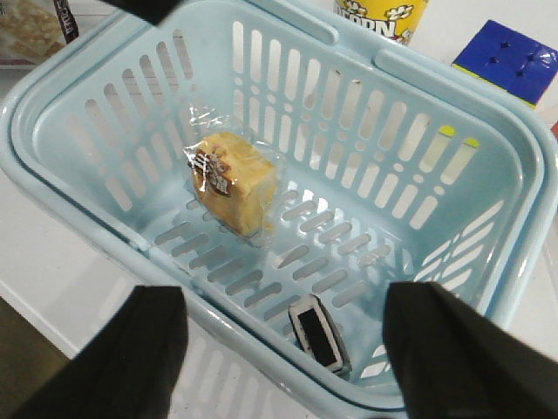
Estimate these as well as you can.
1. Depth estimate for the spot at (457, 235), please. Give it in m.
Approximately 0.341 metres.
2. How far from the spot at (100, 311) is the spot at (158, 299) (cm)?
Approximately 33.0 centimetres.
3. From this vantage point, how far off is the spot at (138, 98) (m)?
Approximately 0.353 metres.
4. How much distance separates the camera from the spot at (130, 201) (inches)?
Approximately 16.1 inches.
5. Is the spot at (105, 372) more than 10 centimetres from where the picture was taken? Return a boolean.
False
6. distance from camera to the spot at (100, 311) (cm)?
Approximately 39.7 centimetres.
